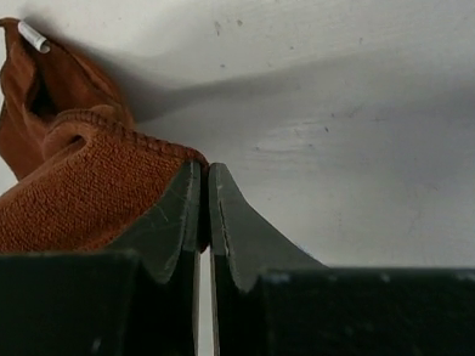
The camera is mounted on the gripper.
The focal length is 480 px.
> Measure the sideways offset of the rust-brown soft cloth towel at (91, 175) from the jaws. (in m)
Left 0.037 m.
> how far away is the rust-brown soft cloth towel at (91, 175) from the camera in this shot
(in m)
0.155 m.
